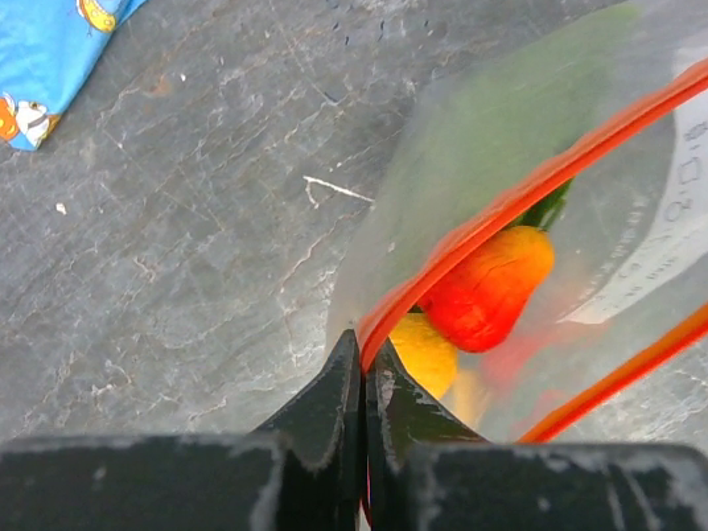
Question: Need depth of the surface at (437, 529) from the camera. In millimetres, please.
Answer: 30 millimetres.

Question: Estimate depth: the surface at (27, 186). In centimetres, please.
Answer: 42.2 centimetres.

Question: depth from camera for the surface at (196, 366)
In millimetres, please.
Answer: 409 millimetres.

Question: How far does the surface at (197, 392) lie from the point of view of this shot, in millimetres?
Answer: 410 millimetres.

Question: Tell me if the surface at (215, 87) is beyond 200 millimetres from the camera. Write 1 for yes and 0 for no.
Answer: 1

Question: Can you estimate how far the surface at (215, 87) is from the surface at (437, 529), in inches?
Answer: 16.1 inches.

